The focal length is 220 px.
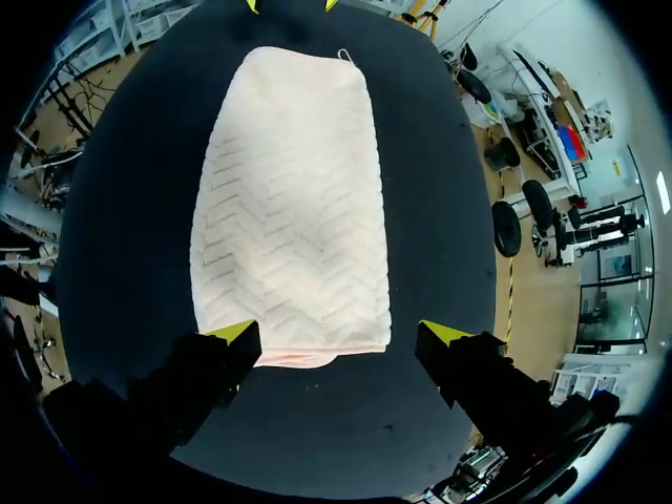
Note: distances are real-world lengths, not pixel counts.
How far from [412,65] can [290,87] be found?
310 mm

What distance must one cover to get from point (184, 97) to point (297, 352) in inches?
14.03

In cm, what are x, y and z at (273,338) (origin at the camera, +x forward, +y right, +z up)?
(16.8, -5.6, -7.4)

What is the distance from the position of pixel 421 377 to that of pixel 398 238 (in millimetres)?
180

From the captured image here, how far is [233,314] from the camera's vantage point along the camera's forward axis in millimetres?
162

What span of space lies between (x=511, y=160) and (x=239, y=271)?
6.124 ft

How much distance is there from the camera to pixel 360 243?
21.0cm

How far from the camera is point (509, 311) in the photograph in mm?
1305

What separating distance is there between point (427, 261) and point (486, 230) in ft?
0.478

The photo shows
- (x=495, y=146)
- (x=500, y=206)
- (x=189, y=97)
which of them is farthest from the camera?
(x=495, y=146)

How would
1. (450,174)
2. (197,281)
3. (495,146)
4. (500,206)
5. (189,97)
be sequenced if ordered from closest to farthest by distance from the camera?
1. (197,281)
2. (189,97)
3. (450,174)
4. (500,206)
5. (495,146)

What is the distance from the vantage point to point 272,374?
18.9 cm

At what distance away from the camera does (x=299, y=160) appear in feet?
0.661

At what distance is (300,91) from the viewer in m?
0.212

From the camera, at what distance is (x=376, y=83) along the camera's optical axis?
0.287 m

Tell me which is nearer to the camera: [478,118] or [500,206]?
[500,206]

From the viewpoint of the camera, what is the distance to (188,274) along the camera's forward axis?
0.587 feet

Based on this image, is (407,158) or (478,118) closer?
(407,158)

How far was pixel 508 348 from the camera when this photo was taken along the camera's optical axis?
4.159 feet

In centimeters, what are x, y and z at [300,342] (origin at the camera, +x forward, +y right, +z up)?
(17.4, -3.4, -7.9)

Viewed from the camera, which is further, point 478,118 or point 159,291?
point 478,118

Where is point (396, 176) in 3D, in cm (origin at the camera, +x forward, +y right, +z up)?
(26.5, 7.0, 9.2)

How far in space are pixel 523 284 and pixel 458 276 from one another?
5.979 ft
